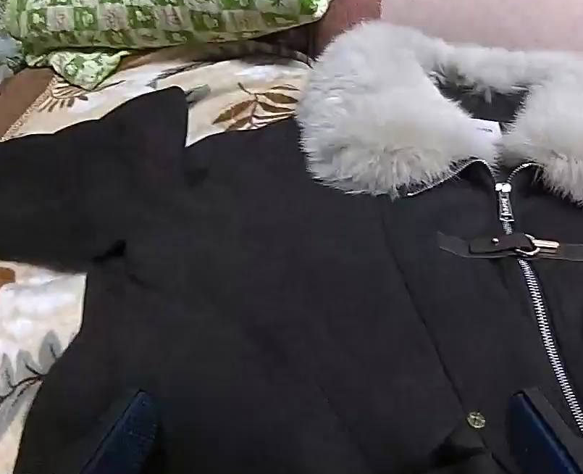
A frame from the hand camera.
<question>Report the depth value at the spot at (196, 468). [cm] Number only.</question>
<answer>13.4</answer>
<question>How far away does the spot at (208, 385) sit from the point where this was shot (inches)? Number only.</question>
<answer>6.6</answer>
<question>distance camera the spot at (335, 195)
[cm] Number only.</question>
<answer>32.5</answer>
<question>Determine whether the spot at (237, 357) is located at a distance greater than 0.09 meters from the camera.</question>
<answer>Yep</answer>
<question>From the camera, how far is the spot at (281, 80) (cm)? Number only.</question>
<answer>53.9</answer>
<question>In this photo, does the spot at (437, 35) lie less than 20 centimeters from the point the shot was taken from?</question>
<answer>Nope</answer>
